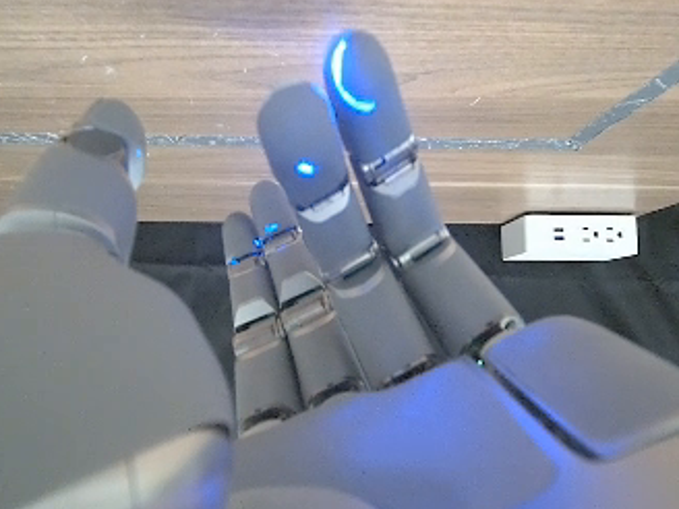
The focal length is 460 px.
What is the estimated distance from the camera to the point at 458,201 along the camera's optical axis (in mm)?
510

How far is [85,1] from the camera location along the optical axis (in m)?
0.200

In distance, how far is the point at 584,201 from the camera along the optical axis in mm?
514

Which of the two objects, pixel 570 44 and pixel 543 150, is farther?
pixel 543 150

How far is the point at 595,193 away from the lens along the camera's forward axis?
48.3cm

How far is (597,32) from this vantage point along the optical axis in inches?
9.03

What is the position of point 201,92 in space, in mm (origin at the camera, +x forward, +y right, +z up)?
(276, -81, 87)

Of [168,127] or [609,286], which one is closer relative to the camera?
[168,127]

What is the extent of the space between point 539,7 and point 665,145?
0.224 metres

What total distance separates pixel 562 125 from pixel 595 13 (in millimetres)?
118

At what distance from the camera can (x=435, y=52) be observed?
24.3cm

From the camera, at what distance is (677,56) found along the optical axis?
9.84 inches

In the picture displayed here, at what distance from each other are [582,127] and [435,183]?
0.139 m

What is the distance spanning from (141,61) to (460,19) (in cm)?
15.9

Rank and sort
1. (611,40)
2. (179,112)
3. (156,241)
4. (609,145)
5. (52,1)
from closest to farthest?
(52,1) < (611,40) < (179,112) < (609,145) < (156,241)

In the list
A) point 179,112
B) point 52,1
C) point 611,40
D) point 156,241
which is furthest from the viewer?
point 156,241

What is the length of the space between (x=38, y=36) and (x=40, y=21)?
1.3 centimetres

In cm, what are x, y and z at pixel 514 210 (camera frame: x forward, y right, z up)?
(54.7, 20.1, 4.6)

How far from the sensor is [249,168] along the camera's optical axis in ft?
1.327

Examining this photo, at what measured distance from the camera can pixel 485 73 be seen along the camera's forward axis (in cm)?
26.2

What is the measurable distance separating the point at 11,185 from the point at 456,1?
429 mm

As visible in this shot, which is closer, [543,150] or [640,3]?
[640,3]

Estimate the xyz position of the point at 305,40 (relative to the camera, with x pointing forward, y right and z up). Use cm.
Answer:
(23.1, -1.7, 9.4)
